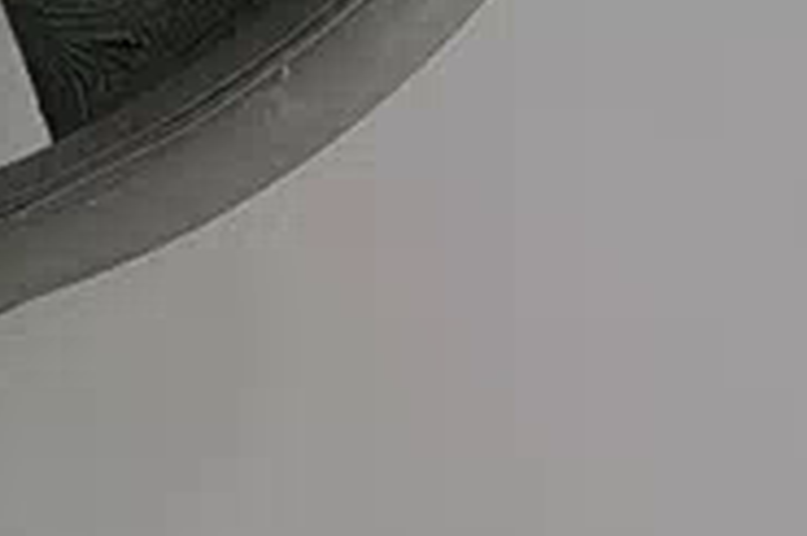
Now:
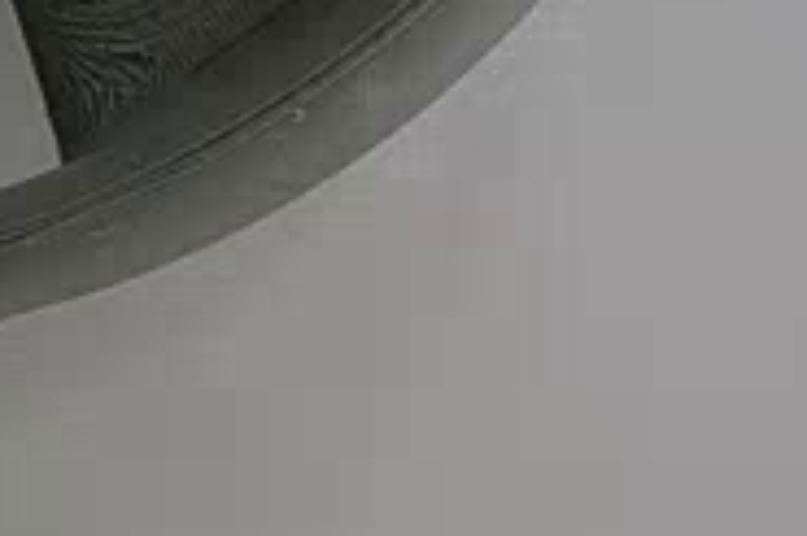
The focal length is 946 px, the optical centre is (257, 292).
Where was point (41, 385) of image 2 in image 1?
[29, 425]
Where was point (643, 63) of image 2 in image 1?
[426, 254]
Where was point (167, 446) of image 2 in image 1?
[110, 470]
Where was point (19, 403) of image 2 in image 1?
[14, 436]
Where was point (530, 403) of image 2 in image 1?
[339, 458]
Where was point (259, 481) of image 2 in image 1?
[168, 495]
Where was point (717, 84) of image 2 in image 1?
[469, 271]
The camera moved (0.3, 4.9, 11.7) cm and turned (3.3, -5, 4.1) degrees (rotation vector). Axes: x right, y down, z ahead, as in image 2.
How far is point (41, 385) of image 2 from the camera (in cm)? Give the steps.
Same point in image 1: (29, 425)
Lens distortion: small
With the camera's turn undone = (29, 425) rotated by (-3.3, 5, -4.1) degrees = (125, 491)
Shift in y = 491 − 385 = 106 px
Pixels from centre = 491 − 292 = 199 px
Depth = (focal length × move down − pixels from centre × move ahead) ÷ shift = (946 × 4.9 − 199 × 11.7) ÷ 106 = (4635.4 − 2328.3) ÷ 106 = 2307.1 ÷ 106 = 21.8 cm
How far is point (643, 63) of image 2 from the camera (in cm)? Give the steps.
Same point in image 1: (426, 254)
Lens distortion: small
With the camera's turn undone = (426, 254) rotated by (-3.3, 5, -4.1) degrees = (511, 293)
Shift in y = 293 − 63 = 230 px
Pixels from centre = 293 − 292 = 1 px
Depth = (focal length × move down − pixels from centre × move ahead) ÷ shift = (946 × 4.9 − 1 × 11.7) ÷ 230 = (4635.4 − 11.7) ÷ 230 = 4623.7 ÷ 230 = 20.1 cm
